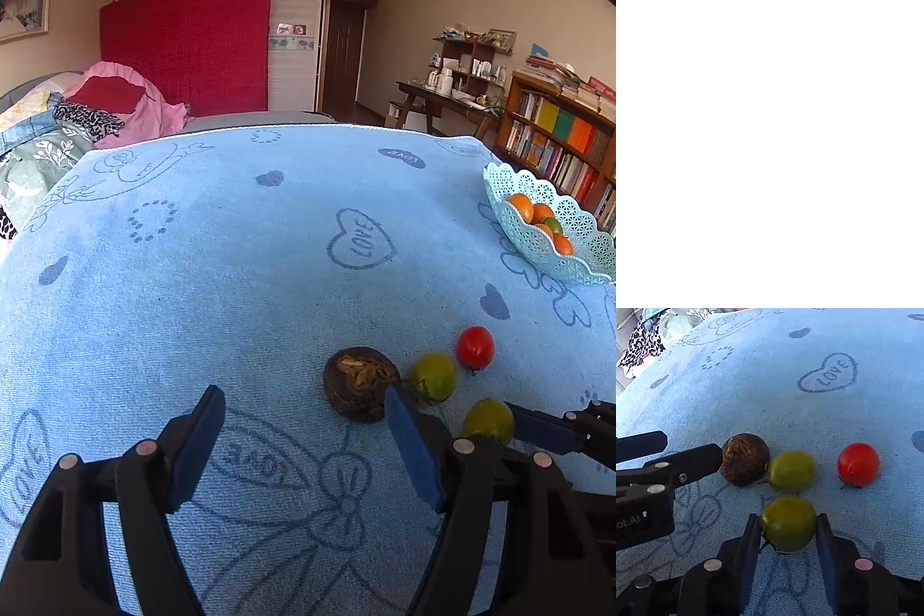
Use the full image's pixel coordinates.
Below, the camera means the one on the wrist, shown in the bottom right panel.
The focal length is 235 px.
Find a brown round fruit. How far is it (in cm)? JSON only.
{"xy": [745, 459], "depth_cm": 16.0}
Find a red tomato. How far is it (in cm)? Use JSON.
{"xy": [858, 465], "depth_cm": 13.6}
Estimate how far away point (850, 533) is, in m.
0.131
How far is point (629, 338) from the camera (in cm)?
122.8
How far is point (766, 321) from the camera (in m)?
0.369
